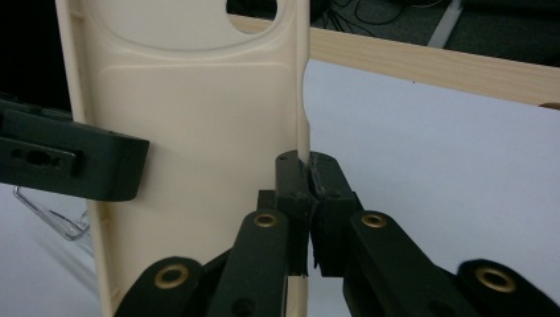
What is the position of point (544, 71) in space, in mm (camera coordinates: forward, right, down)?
(331, 309, -101)

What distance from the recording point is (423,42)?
128.6cm

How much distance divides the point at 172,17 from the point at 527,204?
28.8 centimetres

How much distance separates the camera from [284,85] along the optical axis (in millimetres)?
93

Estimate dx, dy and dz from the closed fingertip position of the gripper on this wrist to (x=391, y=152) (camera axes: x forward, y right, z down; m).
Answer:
(0.170, 0.102, -0.015)

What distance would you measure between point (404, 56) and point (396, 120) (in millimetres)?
137

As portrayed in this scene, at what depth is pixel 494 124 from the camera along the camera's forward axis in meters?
0.279

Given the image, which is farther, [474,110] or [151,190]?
[474,110]

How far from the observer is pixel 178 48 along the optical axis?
0.091 metres

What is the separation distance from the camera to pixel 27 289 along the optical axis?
0.869 feet

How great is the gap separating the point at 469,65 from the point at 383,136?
174 mm

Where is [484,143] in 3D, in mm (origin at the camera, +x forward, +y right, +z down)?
(270, 195, -15)

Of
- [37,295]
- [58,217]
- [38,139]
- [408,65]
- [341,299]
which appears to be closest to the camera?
[38,139]

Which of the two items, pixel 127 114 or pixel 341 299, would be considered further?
pixel 341 299

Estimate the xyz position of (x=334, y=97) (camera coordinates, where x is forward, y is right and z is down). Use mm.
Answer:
(338, 66, -73)

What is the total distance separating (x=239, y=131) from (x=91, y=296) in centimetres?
25.5

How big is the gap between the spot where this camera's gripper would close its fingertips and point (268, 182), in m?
0.019

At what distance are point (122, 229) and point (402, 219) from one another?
0.708 ft

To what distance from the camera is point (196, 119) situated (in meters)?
0.095

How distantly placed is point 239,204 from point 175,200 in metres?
0.022

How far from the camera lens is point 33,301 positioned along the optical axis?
0.845 ft

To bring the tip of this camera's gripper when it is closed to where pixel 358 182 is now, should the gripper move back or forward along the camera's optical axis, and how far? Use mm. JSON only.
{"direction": "forward", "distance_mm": 158}

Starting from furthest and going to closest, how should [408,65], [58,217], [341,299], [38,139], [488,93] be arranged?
[408,65] > [488,93] > [58,217] > [341,299] > [38,139]

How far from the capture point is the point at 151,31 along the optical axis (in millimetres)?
91

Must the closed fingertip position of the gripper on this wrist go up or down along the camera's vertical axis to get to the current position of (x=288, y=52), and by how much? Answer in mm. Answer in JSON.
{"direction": "up", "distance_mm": 42}

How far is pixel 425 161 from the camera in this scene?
270 mm
